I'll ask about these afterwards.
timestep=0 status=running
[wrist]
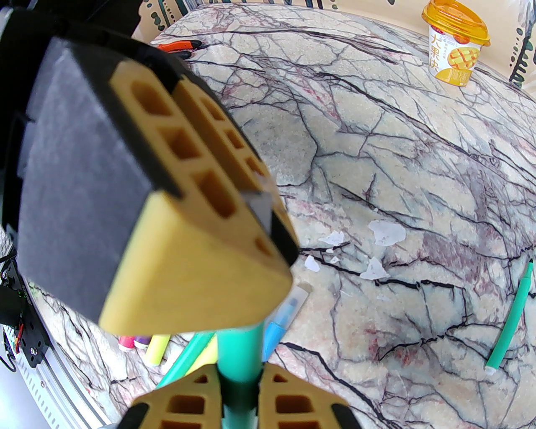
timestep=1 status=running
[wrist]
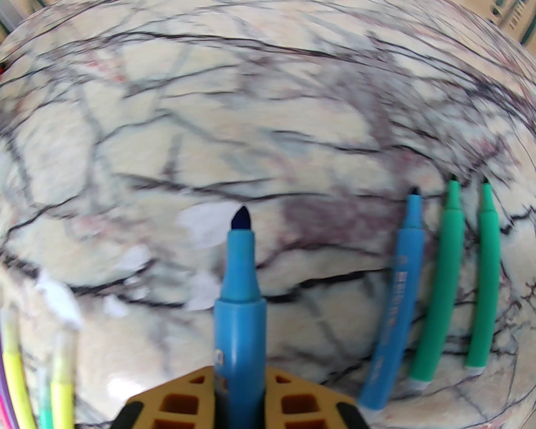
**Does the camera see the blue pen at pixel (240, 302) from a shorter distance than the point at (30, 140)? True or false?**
True

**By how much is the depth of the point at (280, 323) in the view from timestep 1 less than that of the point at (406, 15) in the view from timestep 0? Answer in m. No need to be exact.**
0.19 metres

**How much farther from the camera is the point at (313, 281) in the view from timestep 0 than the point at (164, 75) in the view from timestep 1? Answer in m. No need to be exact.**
0.05 metres

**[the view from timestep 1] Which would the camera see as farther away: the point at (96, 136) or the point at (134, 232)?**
The point at (96, 136)

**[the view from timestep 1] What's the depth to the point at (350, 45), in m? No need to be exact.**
0.17 metres

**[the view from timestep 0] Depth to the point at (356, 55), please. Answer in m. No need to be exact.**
0.32 metres

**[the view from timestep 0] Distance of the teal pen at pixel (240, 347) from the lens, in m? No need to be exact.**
0.08 metres

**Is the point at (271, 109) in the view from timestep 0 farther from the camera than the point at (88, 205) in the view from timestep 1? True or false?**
True

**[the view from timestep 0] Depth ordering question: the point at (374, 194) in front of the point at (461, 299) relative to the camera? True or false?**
False

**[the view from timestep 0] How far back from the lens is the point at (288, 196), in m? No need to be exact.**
0.27 metres

